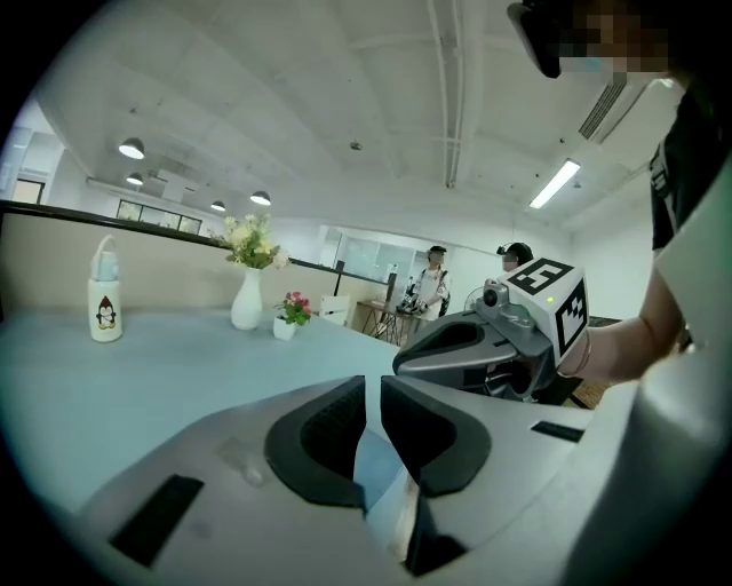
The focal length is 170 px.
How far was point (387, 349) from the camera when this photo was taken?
2.235 ft

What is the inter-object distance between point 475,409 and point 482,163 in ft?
12.412

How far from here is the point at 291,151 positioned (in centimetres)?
322.4

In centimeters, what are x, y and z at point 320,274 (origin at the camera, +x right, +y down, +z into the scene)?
(-35.3, -12.9, 122.4)

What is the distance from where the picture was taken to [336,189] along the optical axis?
403.8 cm

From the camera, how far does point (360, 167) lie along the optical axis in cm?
368.4

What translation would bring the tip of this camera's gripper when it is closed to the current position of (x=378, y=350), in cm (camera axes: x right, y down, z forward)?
(2.5, 17.6, 54.0)

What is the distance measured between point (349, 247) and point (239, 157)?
12.728 ft

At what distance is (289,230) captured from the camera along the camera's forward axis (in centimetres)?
468.4

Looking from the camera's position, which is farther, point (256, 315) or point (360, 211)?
point (360, 211)

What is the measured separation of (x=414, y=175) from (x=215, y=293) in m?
4.299

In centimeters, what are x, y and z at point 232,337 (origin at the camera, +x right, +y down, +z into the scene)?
(-39.3, 13.0, 41.2)

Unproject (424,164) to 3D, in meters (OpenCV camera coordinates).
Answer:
(1.124, -2.597, 2.958)

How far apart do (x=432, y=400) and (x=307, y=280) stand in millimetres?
1115

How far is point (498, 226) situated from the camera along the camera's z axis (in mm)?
2953

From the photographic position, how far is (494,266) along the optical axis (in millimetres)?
3041

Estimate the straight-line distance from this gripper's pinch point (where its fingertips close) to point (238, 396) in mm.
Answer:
301

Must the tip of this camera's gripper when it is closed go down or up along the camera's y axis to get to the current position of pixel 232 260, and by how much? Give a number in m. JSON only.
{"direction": "up", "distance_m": 0.144}

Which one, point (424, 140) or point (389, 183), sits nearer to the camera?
point (424, 140)

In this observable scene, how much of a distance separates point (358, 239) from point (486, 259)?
10.158 feet

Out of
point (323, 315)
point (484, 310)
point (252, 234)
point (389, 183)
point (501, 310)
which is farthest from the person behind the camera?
point (389, 183)

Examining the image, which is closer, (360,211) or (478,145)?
(478,145)

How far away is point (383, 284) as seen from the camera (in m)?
2.767

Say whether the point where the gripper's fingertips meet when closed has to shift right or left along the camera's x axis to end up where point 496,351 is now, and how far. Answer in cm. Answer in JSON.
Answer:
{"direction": "right", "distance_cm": 9.6}

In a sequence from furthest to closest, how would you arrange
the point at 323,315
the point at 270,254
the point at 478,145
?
the point at 478,145 → the point at 323,315 → the point at 270,254

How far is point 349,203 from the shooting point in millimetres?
3937

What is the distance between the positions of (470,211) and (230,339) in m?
4.143
